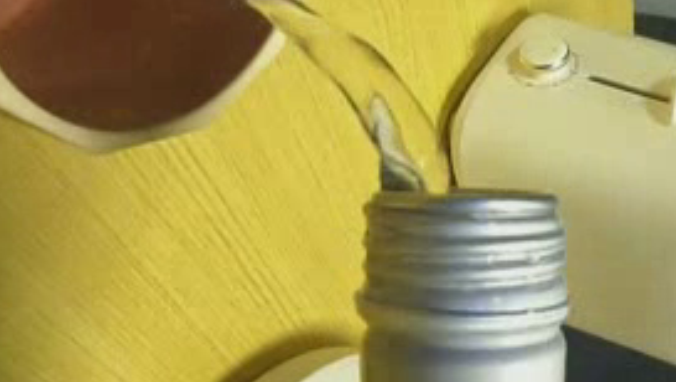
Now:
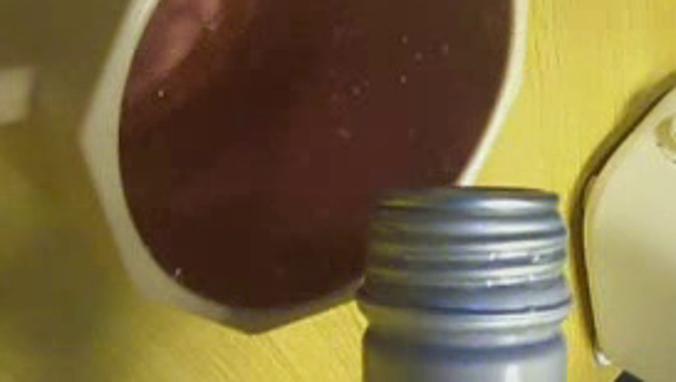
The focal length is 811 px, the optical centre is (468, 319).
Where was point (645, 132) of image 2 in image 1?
[496, 63]
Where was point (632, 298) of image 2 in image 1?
hidden
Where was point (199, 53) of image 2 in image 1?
out of view
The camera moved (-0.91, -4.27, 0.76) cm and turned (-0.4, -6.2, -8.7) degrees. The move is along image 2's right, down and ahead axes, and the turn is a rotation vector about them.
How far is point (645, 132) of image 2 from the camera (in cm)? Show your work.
Match in image 1: (496, 63)
Lens distortion: too large to triangulate
Depth: about 42.0 cm
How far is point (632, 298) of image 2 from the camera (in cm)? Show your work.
Match in image 1: hidden, so can't triangulate
Depth: about 44.7 cm
